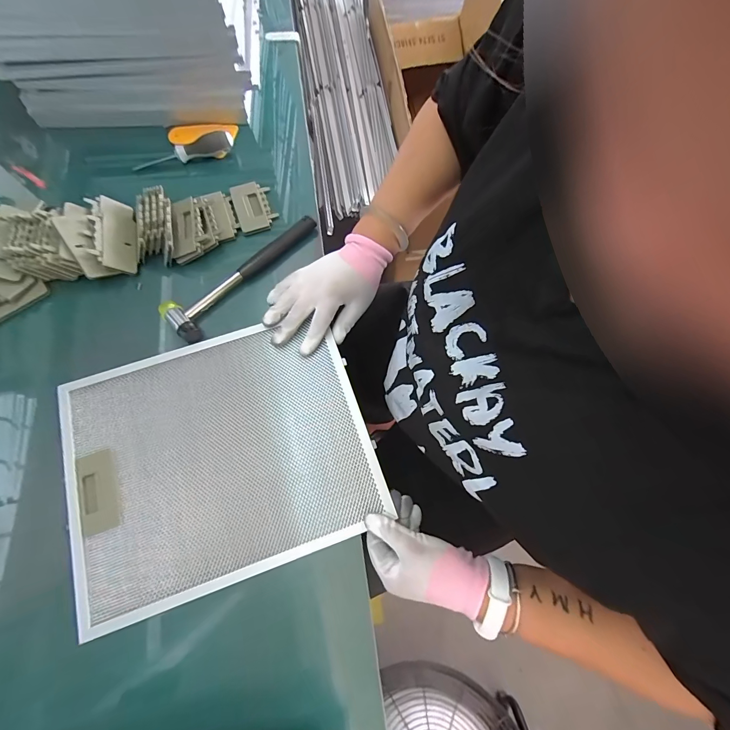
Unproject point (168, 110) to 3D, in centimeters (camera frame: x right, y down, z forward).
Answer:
(-30.9, -40.1, 54.4)

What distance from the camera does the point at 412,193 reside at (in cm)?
42.9

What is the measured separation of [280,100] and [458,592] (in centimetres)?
89.0

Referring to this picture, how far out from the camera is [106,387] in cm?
42.3

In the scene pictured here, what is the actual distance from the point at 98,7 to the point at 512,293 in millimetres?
601

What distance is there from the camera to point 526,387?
0.249 meters

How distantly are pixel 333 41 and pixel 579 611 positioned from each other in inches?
44.97

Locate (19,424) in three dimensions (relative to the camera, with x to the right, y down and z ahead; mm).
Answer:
(-967, 166, 968)

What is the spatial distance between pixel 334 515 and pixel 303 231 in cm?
38.0

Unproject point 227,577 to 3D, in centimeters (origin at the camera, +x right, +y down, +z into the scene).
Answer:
(-14.4, 22.2, 36.1)

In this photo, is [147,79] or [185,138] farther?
[185,138]

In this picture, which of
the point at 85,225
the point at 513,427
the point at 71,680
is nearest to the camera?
the point at 513,427

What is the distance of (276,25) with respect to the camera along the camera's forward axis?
41.89 inches

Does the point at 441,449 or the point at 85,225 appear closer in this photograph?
the point at 441,449

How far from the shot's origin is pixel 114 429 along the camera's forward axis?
0.406 metres

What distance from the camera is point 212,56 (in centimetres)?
47.5

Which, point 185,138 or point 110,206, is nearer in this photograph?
point 110,206

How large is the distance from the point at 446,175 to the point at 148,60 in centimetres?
44.9

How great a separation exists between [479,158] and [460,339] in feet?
0.465

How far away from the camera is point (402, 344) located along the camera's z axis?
38.4 cm

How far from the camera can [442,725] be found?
73.9cm

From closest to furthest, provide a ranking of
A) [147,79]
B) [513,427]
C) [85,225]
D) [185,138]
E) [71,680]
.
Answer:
1. [513,427]
2. [85,225]
3. [147,79]
4. [185,138]
5. [71,680]

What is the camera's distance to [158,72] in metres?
0.498
